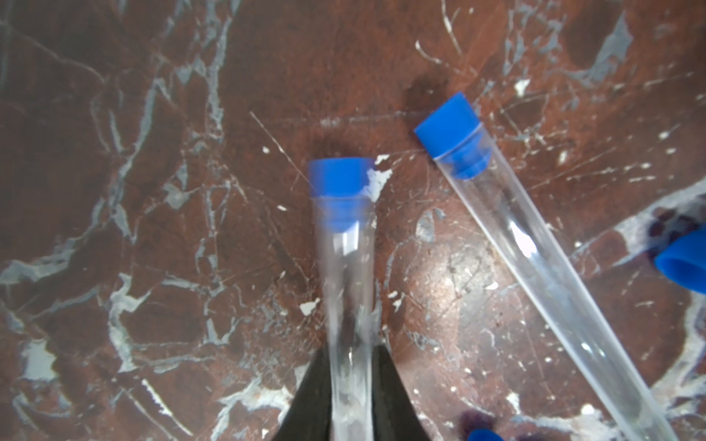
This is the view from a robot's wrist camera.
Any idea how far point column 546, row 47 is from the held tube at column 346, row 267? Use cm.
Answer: 8.9
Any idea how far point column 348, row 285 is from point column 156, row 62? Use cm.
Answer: 9.2
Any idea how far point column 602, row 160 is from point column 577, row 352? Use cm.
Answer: 6.6
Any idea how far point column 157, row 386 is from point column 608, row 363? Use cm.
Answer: 17.9
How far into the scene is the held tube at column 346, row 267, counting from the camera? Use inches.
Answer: 3.5
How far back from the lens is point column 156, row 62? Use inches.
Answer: 3.1
